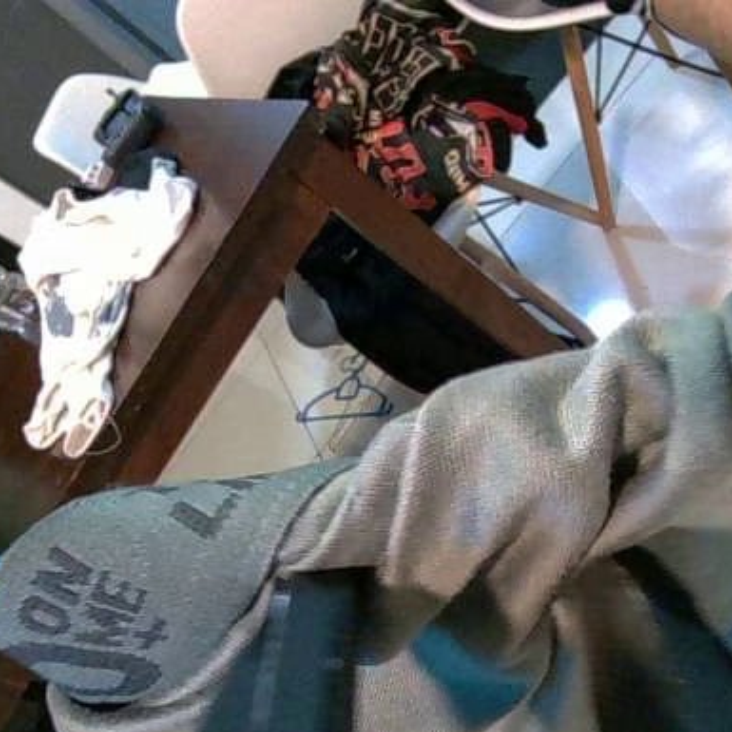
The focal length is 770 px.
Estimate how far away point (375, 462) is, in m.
0.10
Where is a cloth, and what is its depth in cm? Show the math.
Location: (90, 248)
Edge pixels: (25, 433), (124, 188)
Span in pixels = √((124 − 25)² + (433 − 188)²) = 264 px
Physical span ≈ 27.8 cm
Distance = focal length × physical span / span in pixels = 770 × 27.8 / 264 = 81.1 cm
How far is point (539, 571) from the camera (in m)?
0.09
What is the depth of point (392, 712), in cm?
11.6
